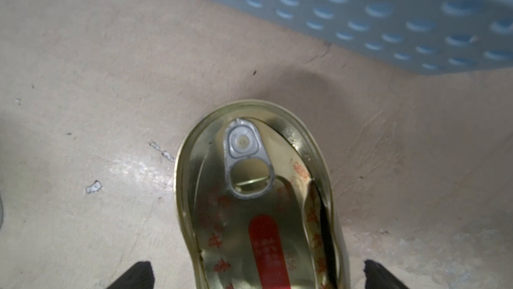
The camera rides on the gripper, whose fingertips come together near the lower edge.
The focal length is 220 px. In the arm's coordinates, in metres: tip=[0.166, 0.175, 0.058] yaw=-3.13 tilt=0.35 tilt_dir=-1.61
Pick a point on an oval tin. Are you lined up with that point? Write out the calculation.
Oval tin: at (266, 228)
Where the gripper would land: (258, 264)
Offset right in the image ≈ 0.004 m
Offset up in the image ≈ 0.016 m
Image right, in the arm's axes = (cos(yaw), sin(yaw)) = (cos(-3.13), sin(-3.13)) = (-1.000, -0.012)
Image up, in the arm's axes = (-sin(yaw), cos(yaw)) = (0.012, -1.000)
Move = offset right · image right + offset up · image up = 0.004 · (-1.000, -0.012) + 0.016 · (0.012, -1.000) = (-0.004, -0.016) m
Goal = tip + move = (0.166, 0.175) + (-0.004, -0.016) = (0.162, 0.159) m
Distance to move = √((-0.004)² + (-0.016)²) = 0.016 m
Lined up (within 0.02 m)? 0.016 < 0.02, so yes
